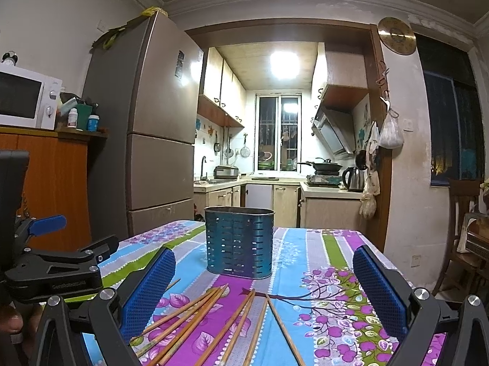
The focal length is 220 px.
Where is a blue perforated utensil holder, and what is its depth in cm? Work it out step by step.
Location: (238, 233)
Opposite edges: (206, 241), (272, 244)
Apparent size = sqrt((272 - 206)^2 + (244 - 241)^2) = 66 px
Real size ≈ 14.0 cm
Distance = focal length * real size / apparent size = 220 * 14.0 / 66 = 46.7 cm
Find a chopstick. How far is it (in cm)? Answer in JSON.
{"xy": [282, 327], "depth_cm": 26.3}
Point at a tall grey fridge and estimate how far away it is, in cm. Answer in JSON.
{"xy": [143, 82], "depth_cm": 84.2}
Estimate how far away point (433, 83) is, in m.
1.260
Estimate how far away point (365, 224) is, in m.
1.601
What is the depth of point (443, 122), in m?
1.269
